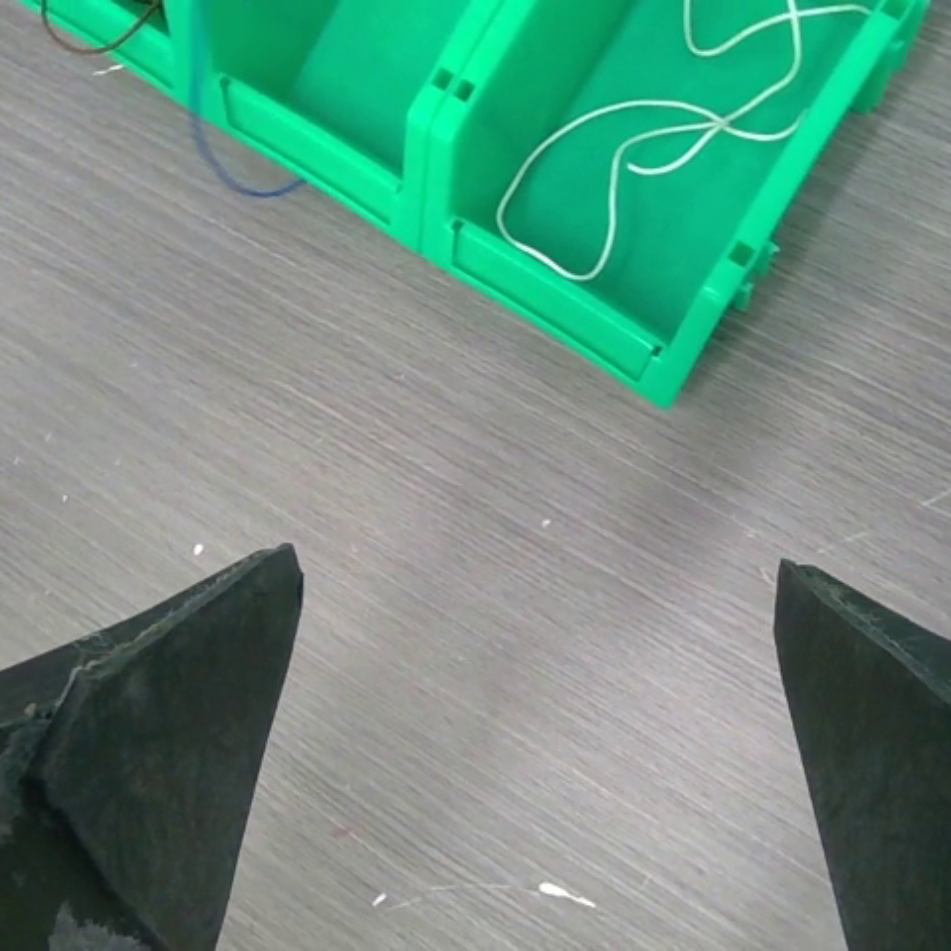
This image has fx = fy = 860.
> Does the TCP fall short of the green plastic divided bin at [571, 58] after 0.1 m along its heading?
yes
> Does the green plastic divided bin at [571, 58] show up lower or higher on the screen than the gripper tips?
higher
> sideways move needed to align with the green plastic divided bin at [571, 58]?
right: 0.011 m
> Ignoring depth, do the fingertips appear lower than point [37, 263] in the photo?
yes
